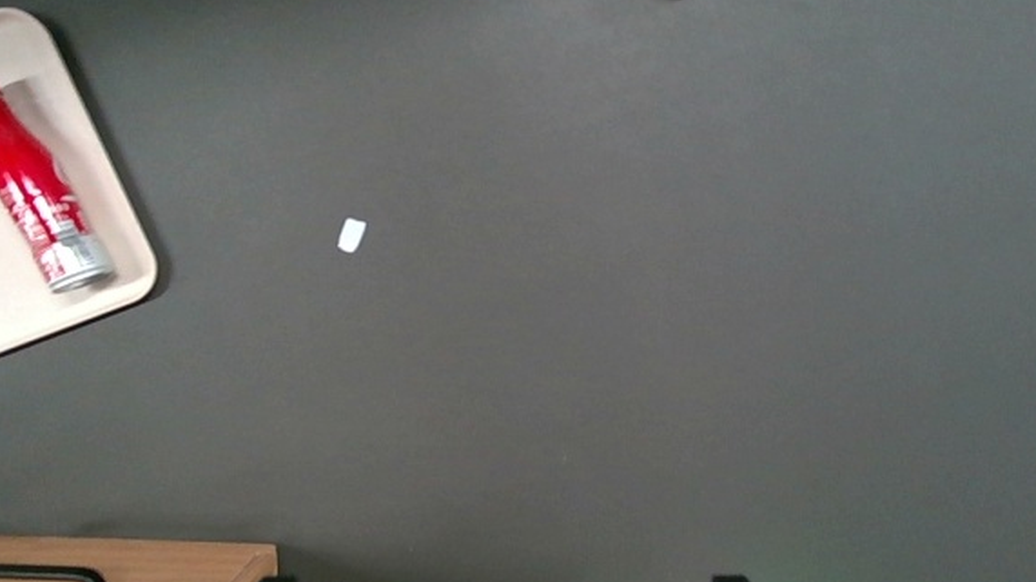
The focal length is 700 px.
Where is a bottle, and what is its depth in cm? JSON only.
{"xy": [28, 176], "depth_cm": 59.0}
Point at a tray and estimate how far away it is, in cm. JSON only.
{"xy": [8, 310], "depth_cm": 64.5}
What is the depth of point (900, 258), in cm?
66.7
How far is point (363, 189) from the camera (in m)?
0.640
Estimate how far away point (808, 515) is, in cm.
70.8
